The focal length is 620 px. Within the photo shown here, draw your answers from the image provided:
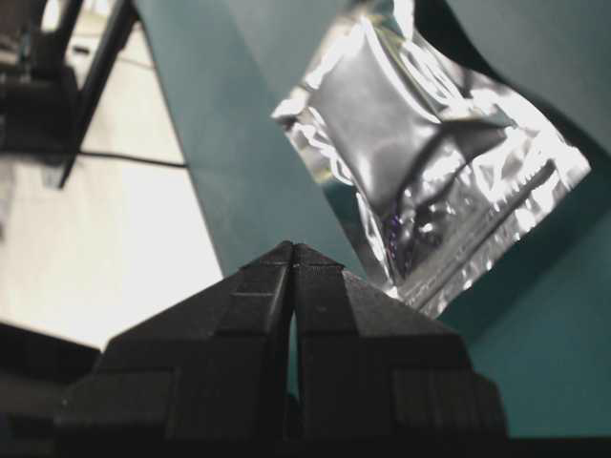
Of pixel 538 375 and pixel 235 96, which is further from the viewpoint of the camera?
pixel 235 96

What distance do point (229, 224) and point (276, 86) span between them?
11.9 cm

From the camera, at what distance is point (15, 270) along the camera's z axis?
1.570 metres

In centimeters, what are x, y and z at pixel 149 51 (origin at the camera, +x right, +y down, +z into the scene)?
(-16.3, -20.0, 66.3)

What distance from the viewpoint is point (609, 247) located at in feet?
0.788

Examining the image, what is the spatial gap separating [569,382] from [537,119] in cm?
10.9

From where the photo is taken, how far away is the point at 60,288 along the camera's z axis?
1527mm

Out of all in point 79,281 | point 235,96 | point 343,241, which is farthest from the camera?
point 79,281

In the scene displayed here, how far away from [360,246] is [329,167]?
5.6 centimetres

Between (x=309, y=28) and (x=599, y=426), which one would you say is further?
(x=309, y=28)

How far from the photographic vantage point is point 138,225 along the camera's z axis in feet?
5.388

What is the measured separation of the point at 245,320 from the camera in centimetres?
9.6

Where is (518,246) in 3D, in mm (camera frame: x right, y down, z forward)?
(96, 4, 274)

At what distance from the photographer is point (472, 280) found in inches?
11.11

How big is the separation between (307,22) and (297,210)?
127 millimetres

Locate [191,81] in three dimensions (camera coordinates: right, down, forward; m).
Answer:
(-0.101, -0.144, 0.570)

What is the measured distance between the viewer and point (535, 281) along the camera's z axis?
0.875 ft

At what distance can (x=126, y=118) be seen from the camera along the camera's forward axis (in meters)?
1.803

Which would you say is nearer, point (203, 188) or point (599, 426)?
point (599, 426)

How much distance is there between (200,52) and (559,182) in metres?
0.392

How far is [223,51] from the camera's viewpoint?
1.704 feet

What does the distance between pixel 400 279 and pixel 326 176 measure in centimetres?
8.9

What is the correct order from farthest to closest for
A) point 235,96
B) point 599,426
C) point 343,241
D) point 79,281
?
point 79,281, point 235,96, point 343,241, point 599,426
